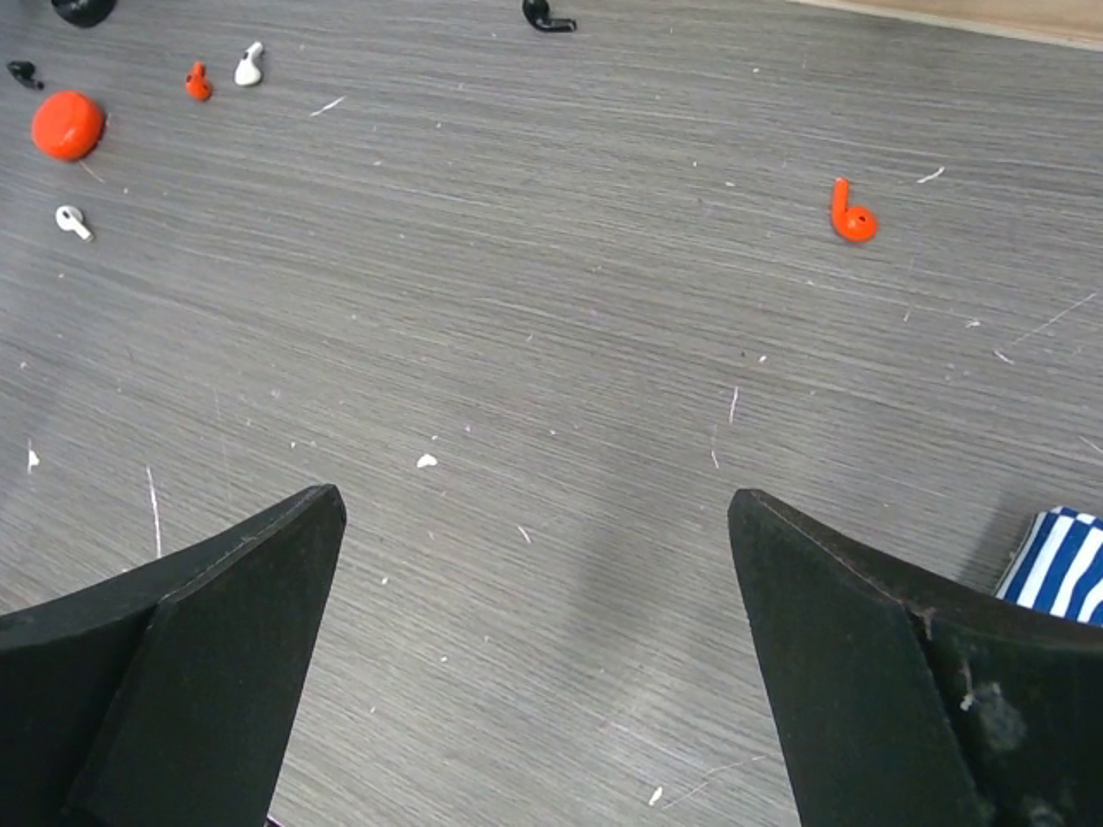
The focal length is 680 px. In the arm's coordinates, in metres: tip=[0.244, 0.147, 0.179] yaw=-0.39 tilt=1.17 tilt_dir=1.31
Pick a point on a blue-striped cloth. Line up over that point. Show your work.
Blue-striped cloth: pixel (1060, 560)
Spot straight below the gripper: (645, 559)
Offset right in the image ~ 0.148 m
Offset up in the image ~ -0.006 m
Image right, in the arm's axes = (cos(yaw), sin(yaw)) = (cos(-0.39), sin(-0.39)) = (0.925, -0.380)
Image up, in the arm's axes = (-sin(yaw), cos(yaw)) = (0.380, 0.925)
Move = offset right * image right + offset up * image up = 0.148 * (0.925, -0.380) + (-0.006) * (0.380, 0.925) = (0.135, -0.062) m
Target = tip + move = (0.244, 0.147) + (0.135, -0.062) = (0.379, 0.085) m
Distance to move = sqrt(0.135**2 + (-0.062)**2) = 0.149 m
Lined up before moving (within 0.02 m)? 0.149 >= 0.02, so no
